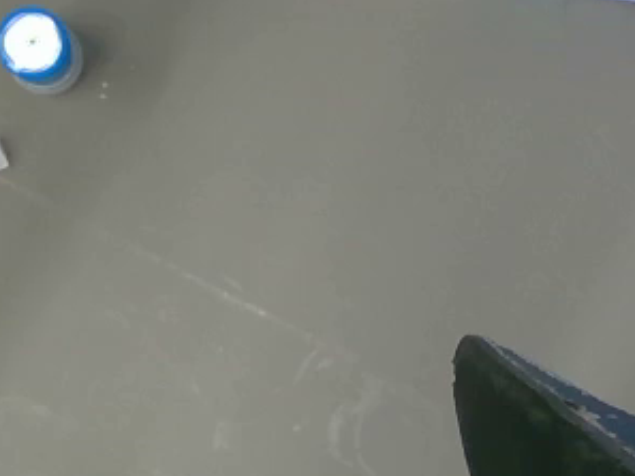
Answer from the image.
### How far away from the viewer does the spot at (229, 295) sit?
15.7 inches

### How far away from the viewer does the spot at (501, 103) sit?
16.5 inches

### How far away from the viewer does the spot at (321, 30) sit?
15.6 inches

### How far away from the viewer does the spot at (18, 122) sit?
14.6 inches

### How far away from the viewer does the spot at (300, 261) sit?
16.0 inches

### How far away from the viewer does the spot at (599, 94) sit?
16.9 inches

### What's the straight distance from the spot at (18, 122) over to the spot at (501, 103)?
9.1 inches

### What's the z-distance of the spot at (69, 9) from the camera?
14.6 inches

